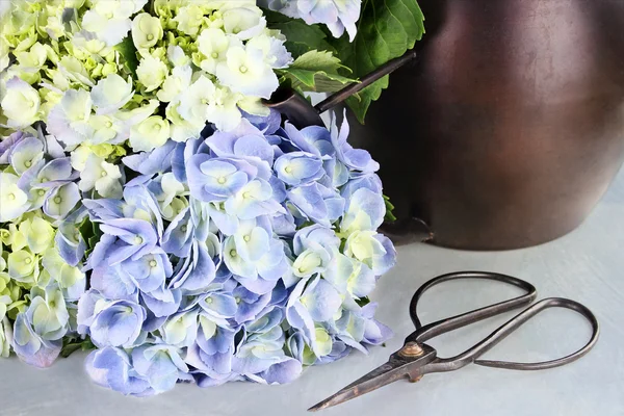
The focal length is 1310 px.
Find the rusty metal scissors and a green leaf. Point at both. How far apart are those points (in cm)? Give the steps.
Rusty metal scissors: at (426, 355), depth ~ 74.2 cm
Green leaf: at (316, 73), depth ~ 71.9 cm
Offset across the image ~ 16.9 cm
Depth offset = 74.2 - 71.9 = 2.3 cm
Straight-line distance = sqrt(offset across the image**2 + depth offset**2) = sqrt(16.9**2 + 2.3**2) = 17.1 cm
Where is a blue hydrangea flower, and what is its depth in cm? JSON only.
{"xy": [233, 258], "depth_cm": 70.9}
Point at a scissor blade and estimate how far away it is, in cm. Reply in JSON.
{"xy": [366, 384], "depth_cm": 72.1}
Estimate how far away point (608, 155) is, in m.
0.90
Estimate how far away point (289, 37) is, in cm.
76.7
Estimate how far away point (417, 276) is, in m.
0.88
